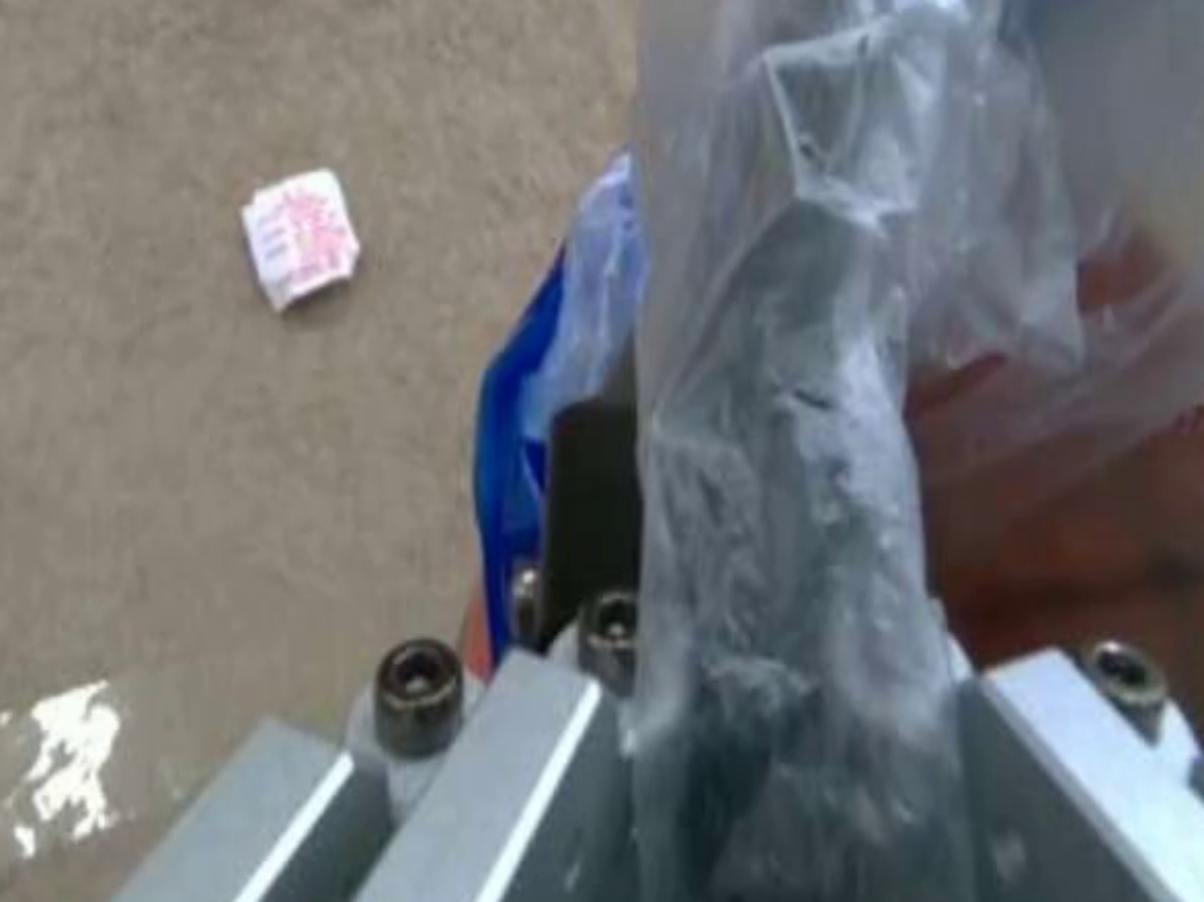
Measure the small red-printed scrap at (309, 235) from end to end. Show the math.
Real span: about 4.8 cm
Opposite edges: (249, 256), (352, 222)
Span in pixels = sqrt((352 - 249)^2 + (256 - 222)^2) = 108 px
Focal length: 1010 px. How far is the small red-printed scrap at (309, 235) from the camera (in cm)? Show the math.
Depth = focal length * real span / span in pixels = 1010 * 4.8 / 108 = 44.9 cm
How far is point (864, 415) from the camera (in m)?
0.098
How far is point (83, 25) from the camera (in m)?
0.478
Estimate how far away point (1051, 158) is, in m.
0.145
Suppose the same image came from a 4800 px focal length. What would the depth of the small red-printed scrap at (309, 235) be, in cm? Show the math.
Depth = focal length * real span / span in pixels = 4800 * 4.8 / 108 = 213.3 cm
